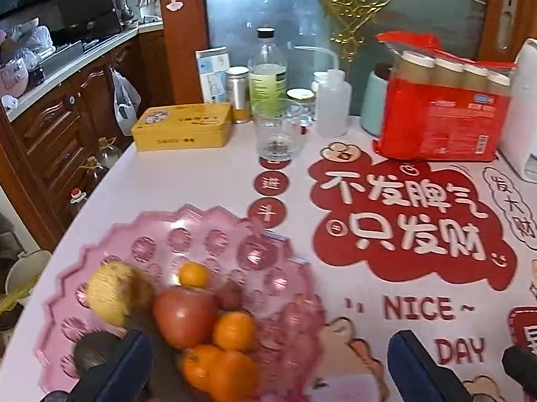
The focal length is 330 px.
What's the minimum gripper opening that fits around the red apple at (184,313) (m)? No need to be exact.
roughly 0.06 m
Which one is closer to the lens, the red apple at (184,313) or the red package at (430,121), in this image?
the red apple
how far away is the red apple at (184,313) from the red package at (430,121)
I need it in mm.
roughly 490 mm
